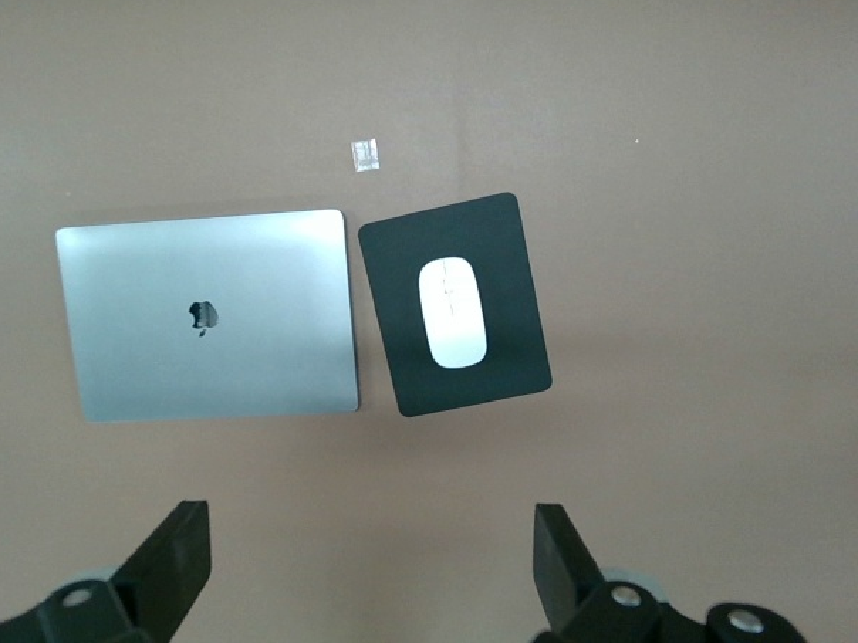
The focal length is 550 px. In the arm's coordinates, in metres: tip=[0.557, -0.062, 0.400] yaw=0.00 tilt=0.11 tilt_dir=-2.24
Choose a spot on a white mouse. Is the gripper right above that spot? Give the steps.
White mouse: at (449, 294)
Going straight down, the gripper lands at: (425, 299)
Gap right in the image ≈ 0.025 m
Gap up in the image ≈ 0.006 m
Image right, in the arm's axes = (cos(yaw), sin(yaw)) = (cos(0.00), sin(0.00)) = (1.000, 0.000)
Image up, in the arm's axes = (-sin(yaw), cos(yaw)) = (0.000, 1.000)
Move = gap right × image right + gap up × image up = 0.025 × (1.000, 0.000) + 0.006 × (0.000, 1.000) = (0.025, 0.006) m
Goal = tip + move = (0.557, -0.062) + (0.025, 0.006) = (0.582, -0.056) m
Distance to move = √(0.025² + 0.006²) = 0.026 m
Lined up (within 0.02 m)? 0.026 ≥ 0.02, so no
